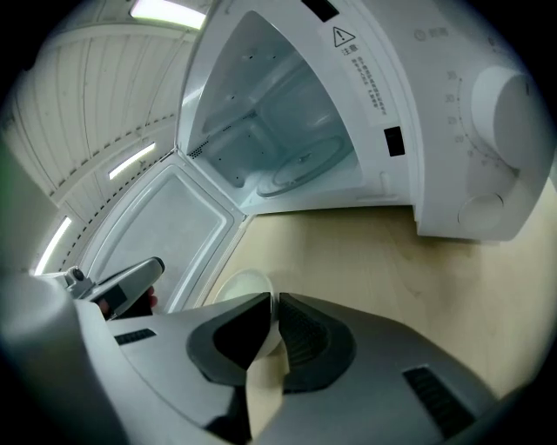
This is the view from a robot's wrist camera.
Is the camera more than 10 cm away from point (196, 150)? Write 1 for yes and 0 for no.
1
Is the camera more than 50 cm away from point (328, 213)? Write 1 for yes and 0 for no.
0
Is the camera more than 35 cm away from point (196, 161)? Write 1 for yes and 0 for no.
0
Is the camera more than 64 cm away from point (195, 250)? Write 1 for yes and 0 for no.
0
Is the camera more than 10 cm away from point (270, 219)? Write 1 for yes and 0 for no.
1
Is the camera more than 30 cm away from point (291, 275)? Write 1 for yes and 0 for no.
0
